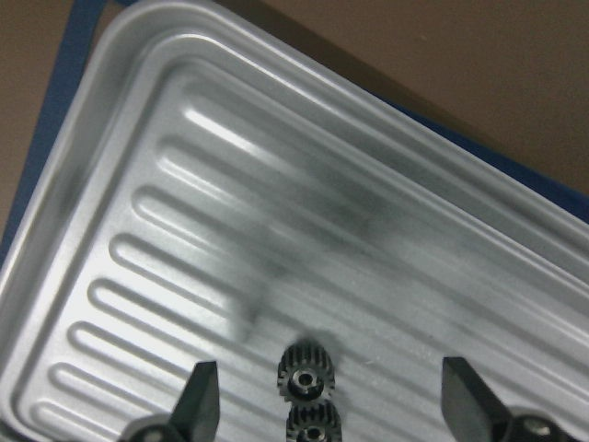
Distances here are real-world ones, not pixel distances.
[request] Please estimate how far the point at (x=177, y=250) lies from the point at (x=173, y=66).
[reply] They're about 2.5 inches apart.
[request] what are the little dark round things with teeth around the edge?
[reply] Small gears
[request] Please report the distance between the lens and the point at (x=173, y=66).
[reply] I'd estimate 5.7 inches.
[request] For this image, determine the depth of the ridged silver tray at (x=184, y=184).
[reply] Estimated at 6.1 inches.
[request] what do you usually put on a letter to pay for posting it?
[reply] A postage stamp
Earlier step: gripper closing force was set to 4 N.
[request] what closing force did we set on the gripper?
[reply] 4 N
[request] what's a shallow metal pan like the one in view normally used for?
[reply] It's normally used for baking, roasting or holding food.
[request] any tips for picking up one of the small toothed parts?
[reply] Grip it gently by its sides and avoid knocking the one touching it.
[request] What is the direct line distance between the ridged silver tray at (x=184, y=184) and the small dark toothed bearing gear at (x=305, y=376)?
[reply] The distance is about 3.3 inches.
